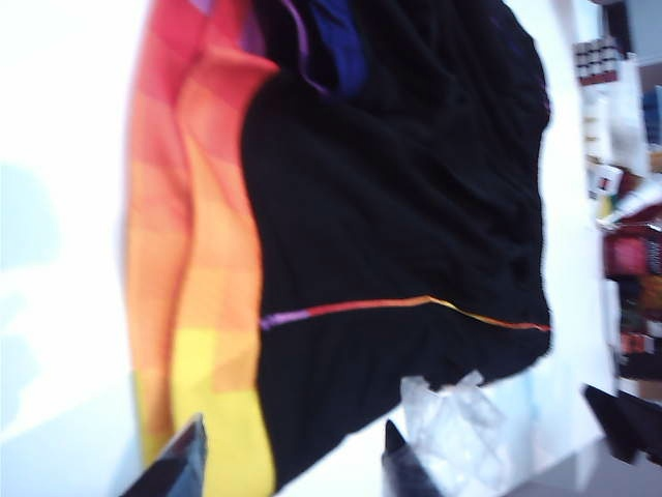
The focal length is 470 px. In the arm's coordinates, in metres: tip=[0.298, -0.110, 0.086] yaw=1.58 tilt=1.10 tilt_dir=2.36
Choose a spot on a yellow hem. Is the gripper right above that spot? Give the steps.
Yellow hem: pixel (208, 393)
Going straight down, the gripper lands at: (113, 402)
Gap right in the image ≈ 0.027 m
Gap up in the image ≈ 0.001 m
Image right, in the arm's axes = (cos(yaw), sin(yaw)) = (cos(1.58), sin(1.58)) = (-0.009, 1.000)
Image up, in the arm's axes = (-sin(yaw), cos(yaw)) = (-1.000, -0.009)
Move = gap right × image right + gap up × image up = 0.027 × (-0.009, 1.000) + 0.001 × (-1.000, -0.009) = (-0.001, 0.027) m
Goal = tip + move = (0.298, -0.110) + (-0.001, 0.027) = (0.297, -0.083) m
Length of the move = √((-0.001)² + 0.027²) = 0.027 m
Lined up (within 0.02 m)? 0.027 ≥ 0.02, so no
